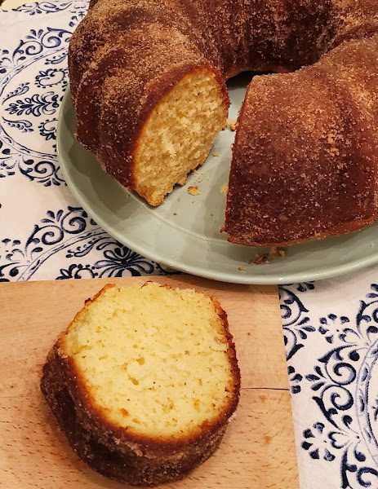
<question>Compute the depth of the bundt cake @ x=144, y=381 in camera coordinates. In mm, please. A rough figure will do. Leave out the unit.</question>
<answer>387</answer>
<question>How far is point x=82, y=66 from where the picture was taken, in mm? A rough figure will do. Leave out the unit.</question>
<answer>483</answer>
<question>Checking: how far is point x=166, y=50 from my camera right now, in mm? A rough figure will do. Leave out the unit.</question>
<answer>460</answer>
